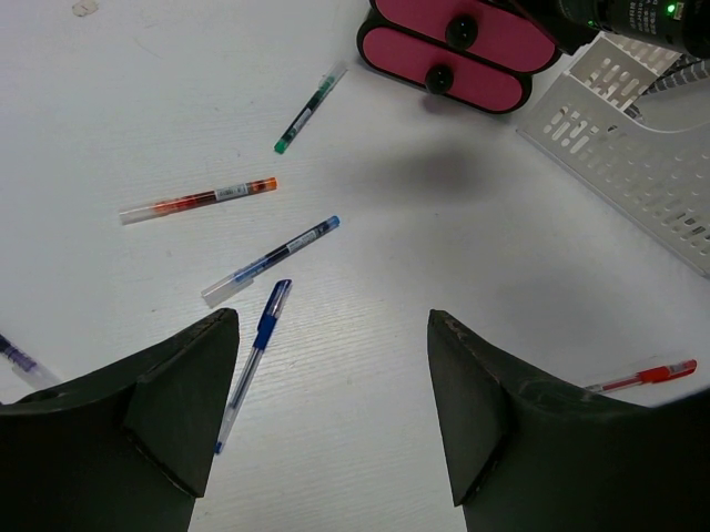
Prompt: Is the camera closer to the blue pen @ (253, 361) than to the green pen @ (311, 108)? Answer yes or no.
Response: yes

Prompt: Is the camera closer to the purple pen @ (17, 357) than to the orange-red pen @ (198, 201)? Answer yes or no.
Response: yes

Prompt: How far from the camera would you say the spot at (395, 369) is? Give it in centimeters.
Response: 37.6 cm

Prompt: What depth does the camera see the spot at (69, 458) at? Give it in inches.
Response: 2.4 in

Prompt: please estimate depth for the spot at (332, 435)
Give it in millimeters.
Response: 348 mm

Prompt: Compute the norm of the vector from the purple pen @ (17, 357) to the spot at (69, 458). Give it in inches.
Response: 13.6 in

